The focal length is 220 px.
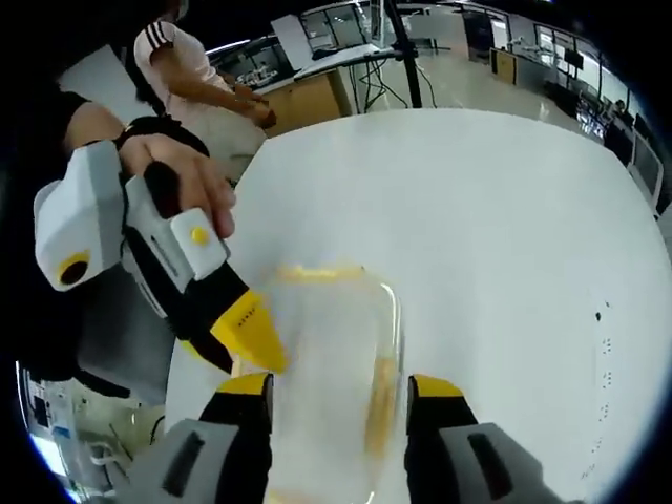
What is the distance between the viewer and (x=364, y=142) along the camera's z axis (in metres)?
0.367

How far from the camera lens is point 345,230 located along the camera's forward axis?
27.2 centimetres

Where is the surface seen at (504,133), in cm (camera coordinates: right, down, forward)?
(34.4, -28.0, 29.3)

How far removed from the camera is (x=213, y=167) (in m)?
0.111

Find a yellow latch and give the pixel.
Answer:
(383, 404)

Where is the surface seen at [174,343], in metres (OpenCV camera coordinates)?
(-0.256, 0.118, 0.265)

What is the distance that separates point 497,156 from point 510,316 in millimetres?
276

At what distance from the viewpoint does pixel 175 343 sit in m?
0.263

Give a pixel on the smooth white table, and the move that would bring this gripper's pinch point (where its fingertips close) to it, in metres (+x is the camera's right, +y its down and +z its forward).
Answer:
[504,231], offset (0.189, -0.101, 0.081)

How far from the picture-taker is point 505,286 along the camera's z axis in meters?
0.182

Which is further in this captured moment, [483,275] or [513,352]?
[483,275]

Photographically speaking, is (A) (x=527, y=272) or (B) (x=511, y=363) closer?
(B) (x=511, y=363)

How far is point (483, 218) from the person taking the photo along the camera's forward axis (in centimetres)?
22.4

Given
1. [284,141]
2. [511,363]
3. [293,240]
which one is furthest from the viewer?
[284,141]

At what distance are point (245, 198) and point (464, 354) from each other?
420 mm

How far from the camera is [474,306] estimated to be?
7.27 inches

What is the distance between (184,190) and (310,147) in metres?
0.389

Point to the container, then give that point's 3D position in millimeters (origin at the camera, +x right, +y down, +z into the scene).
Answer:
[326,368], at (-11, 95, 199)

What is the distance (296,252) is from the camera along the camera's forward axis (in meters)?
0.277

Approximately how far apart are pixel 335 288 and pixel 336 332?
48mm
